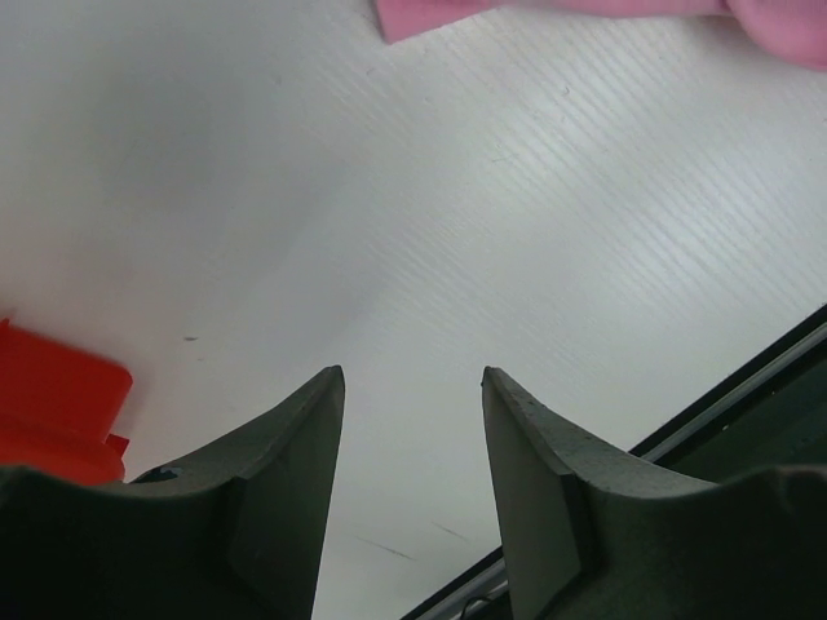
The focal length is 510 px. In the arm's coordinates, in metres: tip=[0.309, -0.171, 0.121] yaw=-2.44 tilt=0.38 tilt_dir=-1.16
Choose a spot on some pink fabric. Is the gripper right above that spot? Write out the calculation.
Pink fabric: pixel (791, 35)
Going straight down, the gripper lands at: (380, 250)
Offset right in the image ≈ 0.168 m
Offset up in the image ≈ 0.091 m
Image right, in the arm's axes = (cos(yaw), sin(yaw)) = (cos(-2.44), sin(-2.44)) = (-0.764, -0.645)
Image up, in the arm's axes = (-sin(yaw), cos(yaw)) = (0.645, -0.764)
Move = offset right · image right + offset up · image up = 0.168 · (-0.764, -0.645) + 0.091 · (0.645, -0.764) = (-0.070, -0.178) m
Goal = tip + move = (0.309, -0.171) + (-0.070, -0.178) = (0.239, -0.349) m
Length of the move = √((-0.070)² + (-0.178)²) = 0.191 m
Lined up (within 0.02 m)? 0.191 ≥ 0.02, so no
